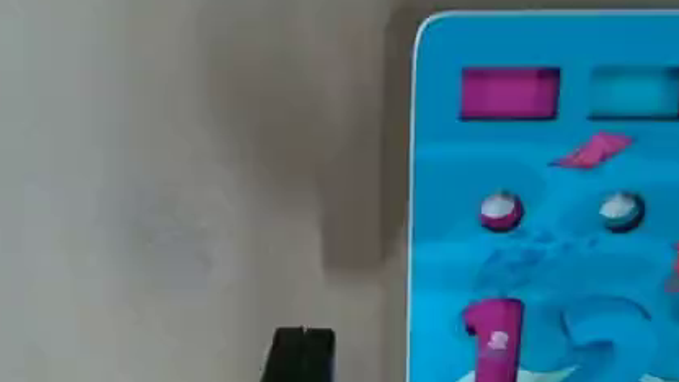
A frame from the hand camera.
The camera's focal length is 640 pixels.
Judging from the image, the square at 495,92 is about 2.4 cm long.
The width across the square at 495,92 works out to 1.4 cm.
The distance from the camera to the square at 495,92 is 16.4 cm.
